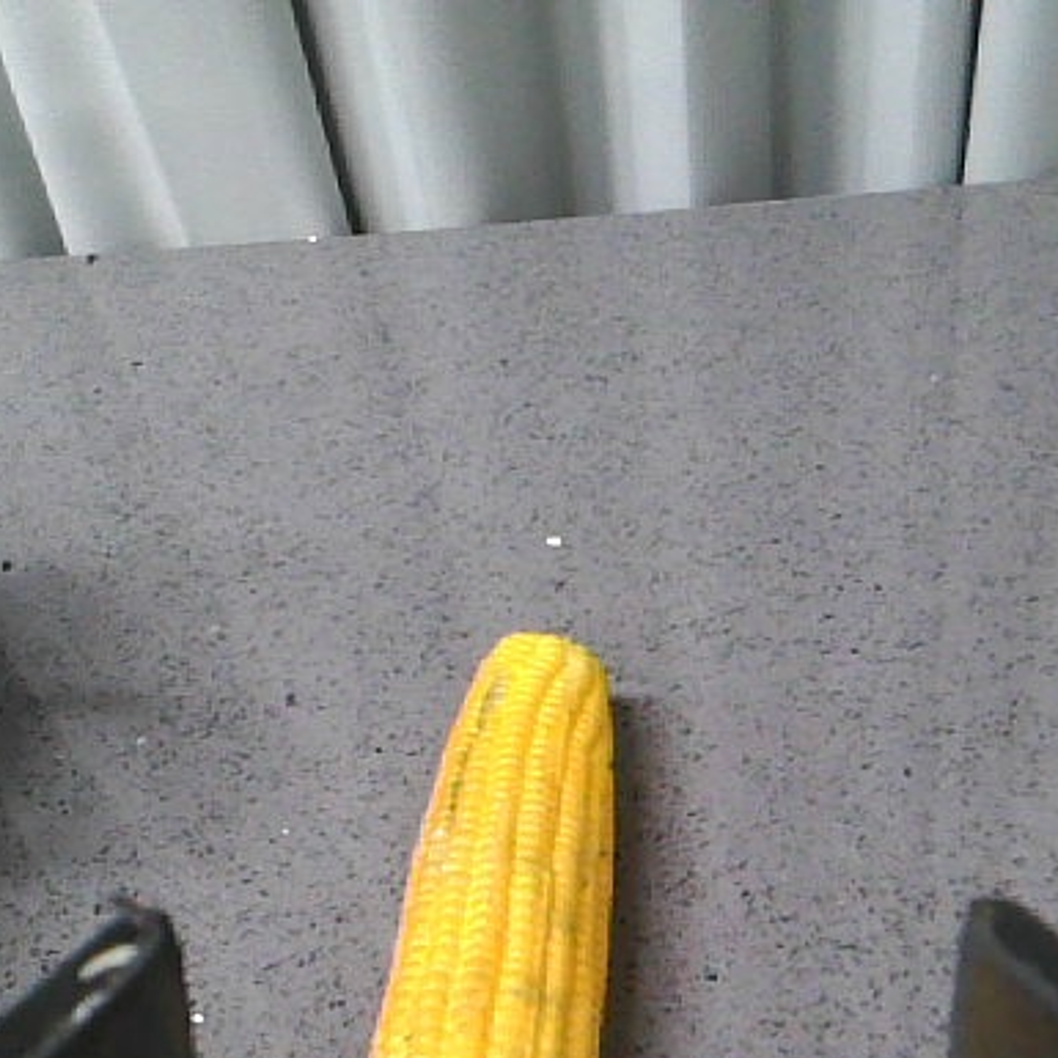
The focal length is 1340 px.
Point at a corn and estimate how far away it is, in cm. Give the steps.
Location: (504, 921)
Opposite edges: (402, 909), (610, 932)
Apparent span = √((610 - 402)² + (932 - 909)²) = 209 px
True span ≈ 4.9 cm
Depth = focal length × true span / apparent span = 1340 × 4.9 / 209 = 31.4 cm
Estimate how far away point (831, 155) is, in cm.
65.8
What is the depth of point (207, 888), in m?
0.381
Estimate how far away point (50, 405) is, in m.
0.590
